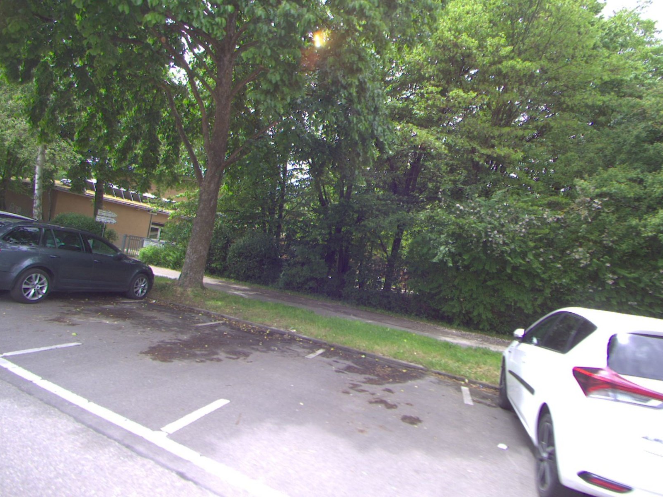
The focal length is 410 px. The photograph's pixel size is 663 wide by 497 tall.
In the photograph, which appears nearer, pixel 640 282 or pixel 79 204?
pixel 640 282

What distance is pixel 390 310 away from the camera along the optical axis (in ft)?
50.0

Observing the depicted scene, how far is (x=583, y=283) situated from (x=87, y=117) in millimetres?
15866

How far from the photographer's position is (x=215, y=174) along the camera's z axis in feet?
37.7

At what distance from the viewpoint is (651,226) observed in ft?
29.7

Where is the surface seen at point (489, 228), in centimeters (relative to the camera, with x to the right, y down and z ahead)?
(441, -54, 1118)

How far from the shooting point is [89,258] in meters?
8.78

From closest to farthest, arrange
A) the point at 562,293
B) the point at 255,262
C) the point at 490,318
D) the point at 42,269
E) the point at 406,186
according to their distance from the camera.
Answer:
1. the point at 42,269
2. the point at 562,293
3. the point at 490,318
4. the point at 255,262
5. the point at 406,186

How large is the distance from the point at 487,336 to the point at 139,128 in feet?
44.6

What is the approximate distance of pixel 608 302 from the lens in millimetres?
10687

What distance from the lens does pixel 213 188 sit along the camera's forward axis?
11.5 metres

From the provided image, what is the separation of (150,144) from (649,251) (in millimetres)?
16394

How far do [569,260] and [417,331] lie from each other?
4.70 meters

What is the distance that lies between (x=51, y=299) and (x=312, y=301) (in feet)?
25.4

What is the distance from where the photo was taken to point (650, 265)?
1009cm

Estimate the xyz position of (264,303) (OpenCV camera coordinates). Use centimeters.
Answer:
(-186, 150, 1153)

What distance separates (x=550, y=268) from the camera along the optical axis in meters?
11.4

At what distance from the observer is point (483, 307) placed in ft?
41.0

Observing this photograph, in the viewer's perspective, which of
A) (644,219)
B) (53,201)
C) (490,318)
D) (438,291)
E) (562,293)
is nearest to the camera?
(644,219)

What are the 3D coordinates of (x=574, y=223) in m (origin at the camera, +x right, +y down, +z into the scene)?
(7.02, -0.69, 11.46)

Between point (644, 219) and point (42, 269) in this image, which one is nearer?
point (42, 269)

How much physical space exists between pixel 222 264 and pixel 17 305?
461 inches

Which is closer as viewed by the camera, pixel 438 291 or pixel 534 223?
pixel 534 223
